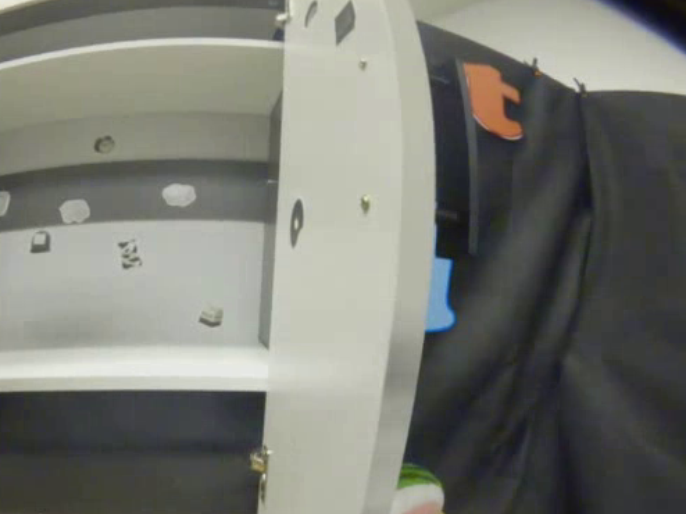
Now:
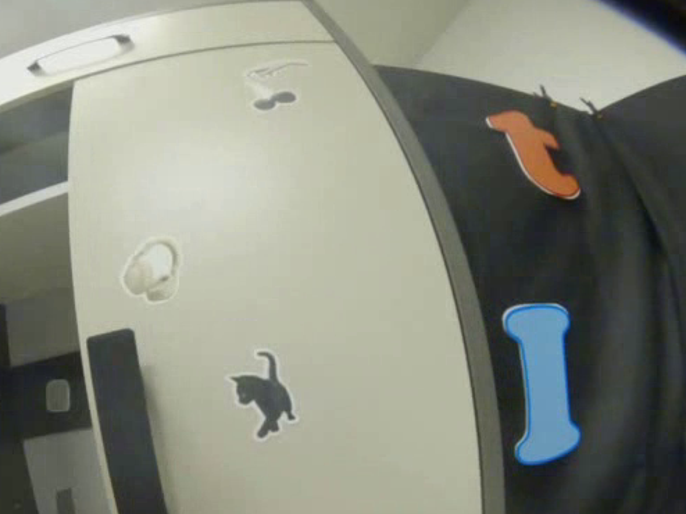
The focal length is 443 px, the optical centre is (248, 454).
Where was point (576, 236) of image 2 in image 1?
[501, 168]
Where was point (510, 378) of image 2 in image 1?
hidden
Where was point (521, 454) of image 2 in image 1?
hidden
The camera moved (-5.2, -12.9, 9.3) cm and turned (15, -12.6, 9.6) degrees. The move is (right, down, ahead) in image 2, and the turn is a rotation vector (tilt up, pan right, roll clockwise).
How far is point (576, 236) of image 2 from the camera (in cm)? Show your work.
Same point in image 1: (501, 168)
Lens distortion: too large to triangulate
Depth ≈ 55.1 cm
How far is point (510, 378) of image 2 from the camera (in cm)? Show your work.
Same point in image 1: hidden, so can't triangulate
Depth ≈ 59.9 cm
